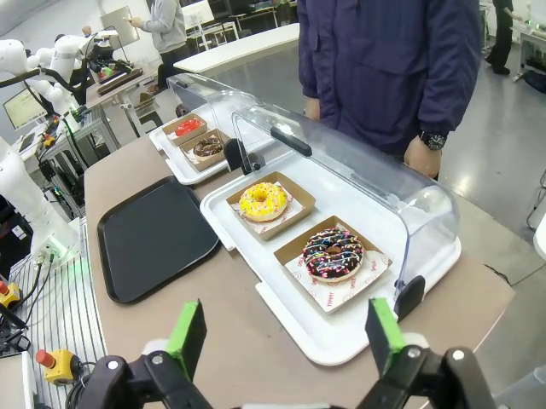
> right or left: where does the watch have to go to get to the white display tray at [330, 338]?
left
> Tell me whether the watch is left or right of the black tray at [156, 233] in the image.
right
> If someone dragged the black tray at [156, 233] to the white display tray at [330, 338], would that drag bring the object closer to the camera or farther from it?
closer
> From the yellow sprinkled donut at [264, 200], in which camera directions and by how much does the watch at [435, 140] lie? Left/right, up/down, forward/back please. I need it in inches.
right by 14.7 in, up by 5.4 in, forward by 0.3 in
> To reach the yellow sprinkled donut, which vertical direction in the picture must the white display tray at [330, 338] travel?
up
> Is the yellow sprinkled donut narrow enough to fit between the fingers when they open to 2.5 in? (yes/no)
no
